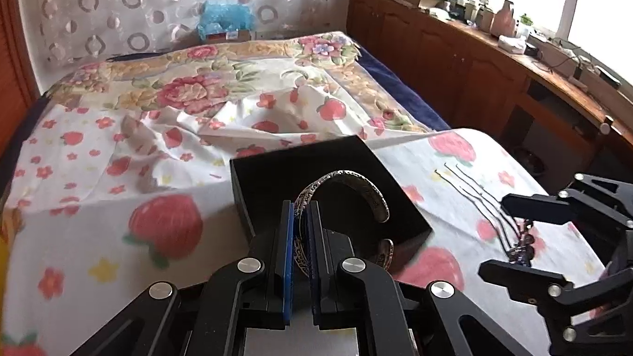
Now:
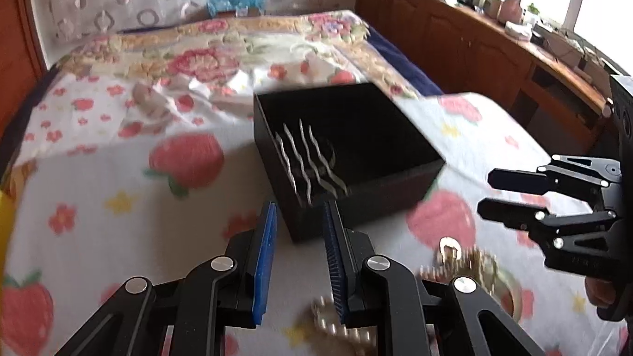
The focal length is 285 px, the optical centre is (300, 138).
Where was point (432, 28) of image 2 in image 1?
[425, 44]
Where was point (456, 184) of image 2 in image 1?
[446, 240]
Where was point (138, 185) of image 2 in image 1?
[120, 252]
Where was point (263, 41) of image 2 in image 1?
[252, 67]
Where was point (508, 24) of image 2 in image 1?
[501, 37]
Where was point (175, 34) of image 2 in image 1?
[164, 61]
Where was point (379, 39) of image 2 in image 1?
[370, 59]
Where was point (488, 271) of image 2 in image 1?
hidden
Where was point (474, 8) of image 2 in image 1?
[467, 21]
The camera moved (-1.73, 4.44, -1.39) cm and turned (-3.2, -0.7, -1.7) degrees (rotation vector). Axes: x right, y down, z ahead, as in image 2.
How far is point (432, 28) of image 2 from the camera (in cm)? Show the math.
Match in image 1: (425, 44)
Lens distortion: too large to triangulate
Depth by eye ≈ 146.3 cm
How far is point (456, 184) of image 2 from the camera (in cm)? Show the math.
Match in image 1: (446, 240)
Lens distortion: too large to triangulate
Depth by eye ≈ 26.4 cm
